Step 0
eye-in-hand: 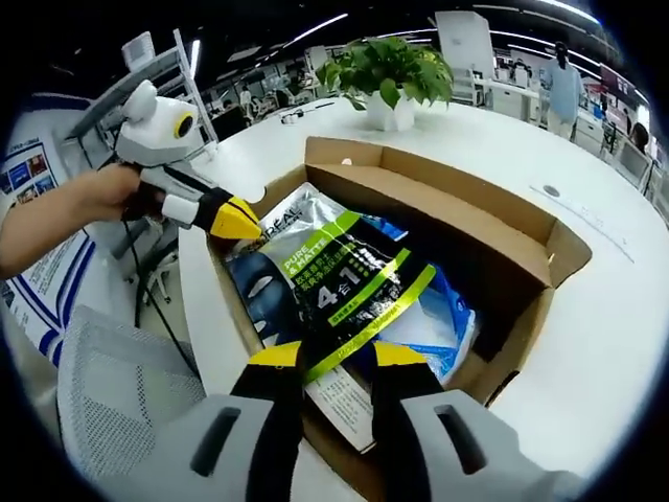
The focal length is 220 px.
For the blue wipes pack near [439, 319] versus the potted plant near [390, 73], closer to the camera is the blue wipes pack.
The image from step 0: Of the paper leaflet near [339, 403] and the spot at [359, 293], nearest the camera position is the paper leaflet near [339, 403].
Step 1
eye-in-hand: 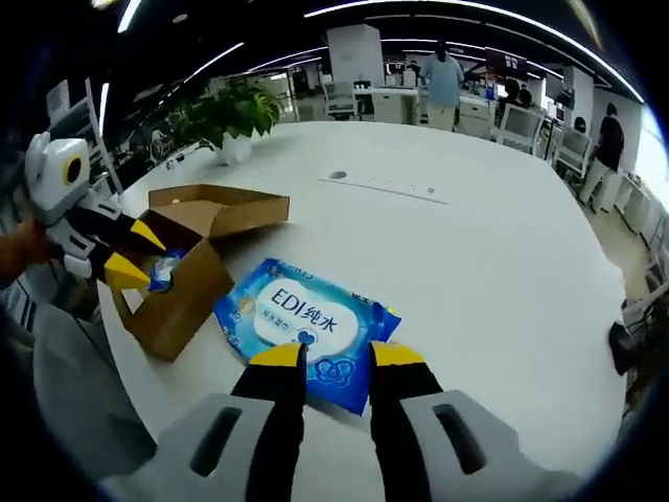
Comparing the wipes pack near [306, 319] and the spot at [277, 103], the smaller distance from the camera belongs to the wipes pack near [306, 319].
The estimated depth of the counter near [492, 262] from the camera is 26.0cm.
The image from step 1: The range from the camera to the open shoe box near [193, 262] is 22.0cm.
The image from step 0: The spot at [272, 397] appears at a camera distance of 6.1cm.
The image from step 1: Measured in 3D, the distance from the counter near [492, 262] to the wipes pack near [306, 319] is 26.8cm.
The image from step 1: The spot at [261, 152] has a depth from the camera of 74.1cm.
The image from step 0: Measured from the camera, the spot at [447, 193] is 26.9cm away.
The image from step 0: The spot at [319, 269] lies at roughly 16.1cm from the camera.
